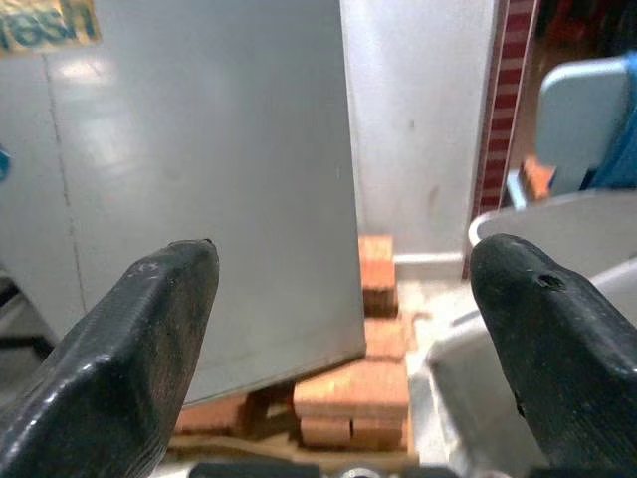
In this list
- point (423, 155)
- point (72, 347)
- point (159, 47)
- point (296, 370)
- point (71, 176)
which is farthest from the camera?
point (423, 155)

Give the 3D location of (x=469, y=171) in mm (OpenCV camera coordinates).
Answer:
(369, -172, 1009)

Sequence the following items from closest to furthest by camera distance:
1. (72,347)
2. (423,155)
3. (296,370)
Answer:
(72,347) → (296,370) → (423,155)

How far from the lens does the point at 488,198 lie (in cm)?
102.6

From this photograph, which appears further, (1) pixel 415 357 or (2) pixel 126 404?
(1) pixel 415 357

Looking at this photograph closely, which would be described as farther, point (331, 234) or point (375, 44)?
point (375, 44)

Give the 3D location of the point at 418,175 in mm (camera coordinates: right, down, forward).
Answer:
(244, -163, 1016)

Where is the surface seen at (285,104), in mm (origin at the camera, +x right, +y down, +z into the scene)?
(-43, -163, 484)

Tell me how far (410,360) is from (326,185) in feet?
2.06

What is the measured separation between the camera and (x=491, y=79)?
873 millimetres

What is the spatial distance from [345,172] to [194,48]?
0.23 m

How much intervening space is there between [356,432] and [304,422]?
107 millimetres

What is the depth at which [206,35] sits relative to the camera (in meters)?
0.43

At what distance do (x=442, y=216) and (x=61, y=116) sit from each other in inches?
34.76

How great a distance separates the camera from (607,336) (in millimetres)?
62

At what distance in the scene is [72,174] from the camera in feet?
1.70

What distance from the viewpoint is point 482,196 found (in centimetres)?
102.3

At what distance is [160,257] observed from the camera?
0.08 m

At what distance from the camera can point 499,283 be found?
8.9cm

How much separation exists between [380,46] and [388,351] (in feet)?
2.09

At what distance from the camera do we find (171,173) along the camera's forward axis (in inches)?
20.74

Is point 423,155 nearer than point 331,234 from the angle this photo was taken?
No

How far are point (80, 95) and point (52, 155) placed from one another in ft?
0.31
